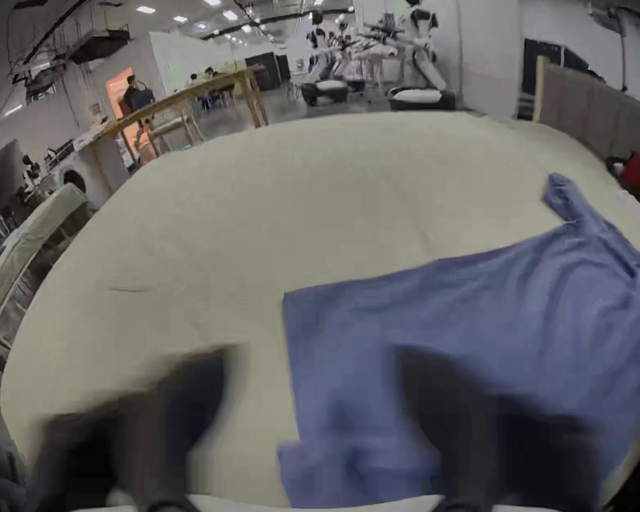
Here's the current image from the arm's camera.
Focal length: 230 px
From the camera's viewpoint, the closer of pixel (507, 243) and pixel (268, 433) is pixel (268, 433).
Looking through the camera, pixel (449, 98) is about 174.3 centimetres away.
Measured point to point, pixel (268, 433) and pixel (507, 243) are 33.7 centimetres apart.
